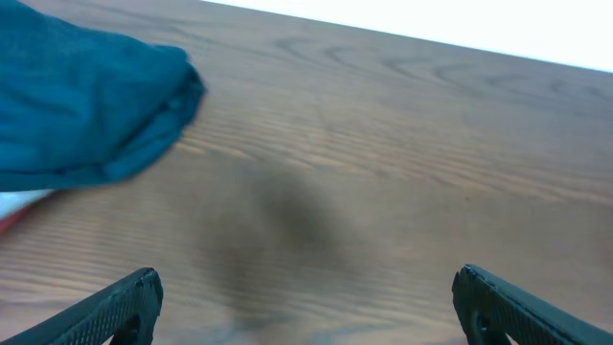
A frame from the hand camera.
[request] Between pixel (573, 195) and pixel (66, 77), how far is it in centimetres? Just the number.
[reply] 64.2
[request] If you measured from the camera, would pixel (150, 125) or pixel (573, 195) be closer?
[reply] pixel (150, 125)
[request] Say how far pixel (150, 125) is from pixel (59, 124). Report lengths in centimetres. Just the number.
[reply] 10.1
[request] Which is closest to the camera between pixel (66, 77) and pixel (123, 179)?
[reply] pixel (66, 77)
[request] Would you say pixel (365, 236) is behind pixel (59, 124), depth-wise, from the camera's view?
[reply] Yes
[request] Depth of pixel (188, 300) from the viewer in centimetres? Just the number.
[reply] 30.0
[request] How far would I have to move to get from pixel (365, 236) to pixel (123, 179) in a straight line in centimetres? Just the number.
[reply] 29.0
